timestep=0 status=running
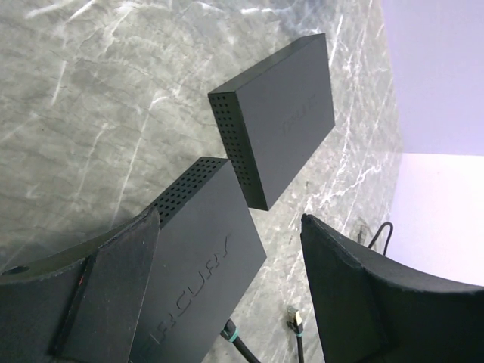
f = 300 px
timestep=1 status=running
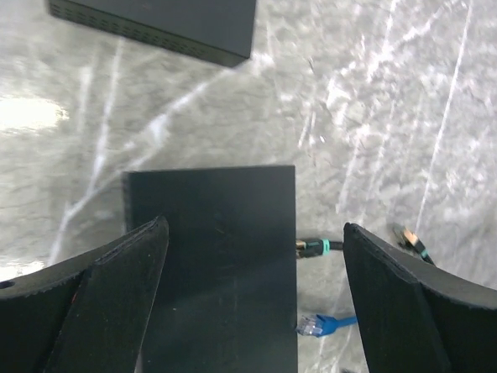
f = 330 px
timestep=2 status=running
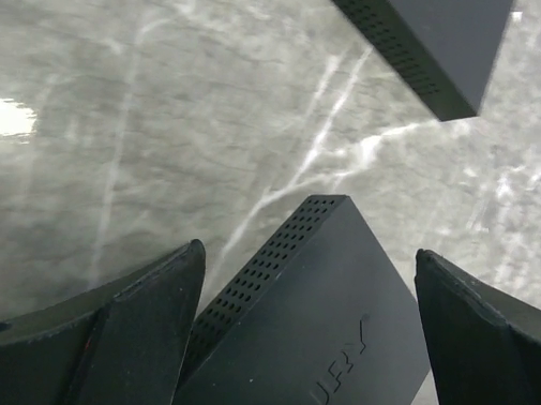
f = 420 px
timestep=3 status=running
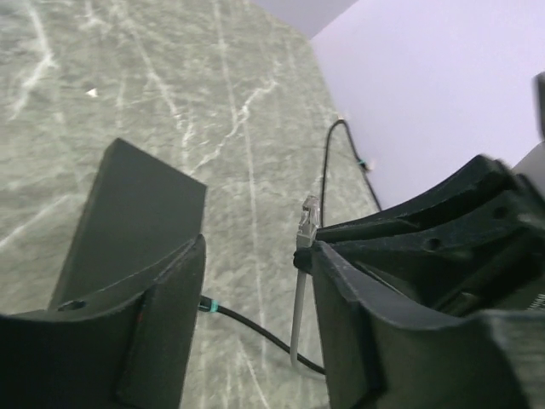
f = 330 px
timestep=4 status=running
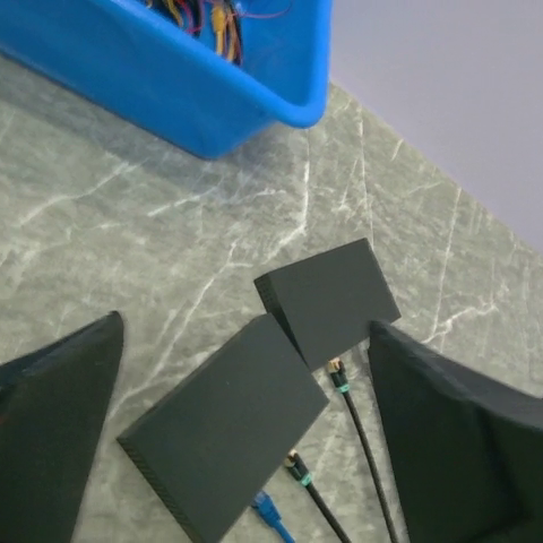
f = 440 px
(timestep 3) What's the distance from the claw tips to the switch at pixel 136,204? 169 mm.
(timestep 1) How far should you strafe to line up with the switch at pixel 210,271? Left 26 mm.
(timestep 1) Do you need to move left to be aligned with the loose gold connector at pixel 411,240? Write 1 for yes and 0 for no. 0
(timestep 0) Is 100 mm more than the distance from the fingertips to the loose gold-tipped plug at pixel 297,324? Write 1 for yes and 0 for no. 0
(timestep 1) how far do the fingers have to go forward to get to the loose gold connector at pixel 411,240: 73 mm.
